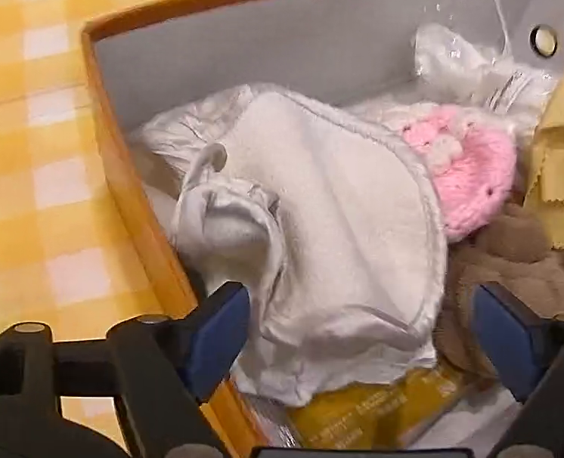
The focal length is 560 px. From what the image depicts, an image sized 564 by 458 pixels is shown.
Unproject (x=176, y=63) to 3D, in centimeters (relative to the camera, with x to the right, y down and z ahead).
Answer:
(-4.7, -7.0, 23.2)

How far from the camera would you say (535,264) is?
216 mm

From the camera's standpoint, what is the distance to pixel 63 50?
329mm

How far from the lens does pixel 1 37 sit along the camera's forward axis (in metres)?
0.326

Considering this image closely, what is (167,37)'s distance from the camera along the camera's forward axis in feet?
0.719

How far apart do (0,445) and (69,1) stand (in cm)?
35.3

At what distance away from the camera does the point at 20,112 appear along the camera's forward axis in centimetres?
30.5

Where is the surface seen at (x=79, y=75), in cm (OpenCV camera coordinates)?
(-12.7, -9.0, 32.3)

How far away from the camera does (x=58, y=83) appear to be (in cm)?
31.8

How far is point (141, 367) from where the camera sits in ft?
0.285

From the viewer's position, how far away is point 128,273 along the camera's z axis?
0.910ft

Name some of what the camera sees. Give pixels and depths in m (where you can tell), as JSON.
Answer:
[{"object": "white towel", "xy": [337, 215]}, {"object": "brown plush", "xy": [519, 261], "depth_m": 0.216}]
